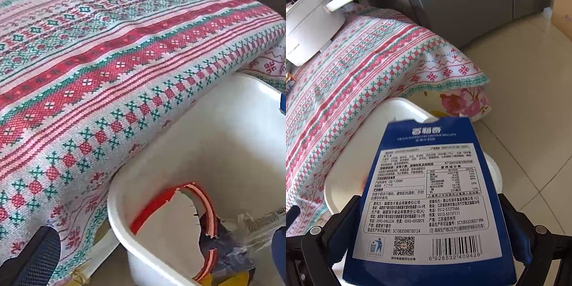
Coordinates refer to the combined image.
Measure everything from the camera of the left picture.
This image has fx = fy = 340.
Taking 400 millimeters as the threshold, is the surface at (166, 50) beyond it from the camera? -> Nope.
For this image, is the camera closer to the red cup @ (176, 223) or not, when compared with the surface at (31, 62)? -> Nope.
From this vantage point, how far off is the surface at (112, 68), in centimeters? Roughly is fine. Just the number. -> 19
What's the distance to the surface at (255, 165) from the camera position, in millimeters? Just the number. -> 342
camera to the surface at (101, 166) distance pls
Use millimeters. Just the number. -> 154
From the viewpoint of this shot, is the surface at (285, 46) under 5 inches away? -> Nope.
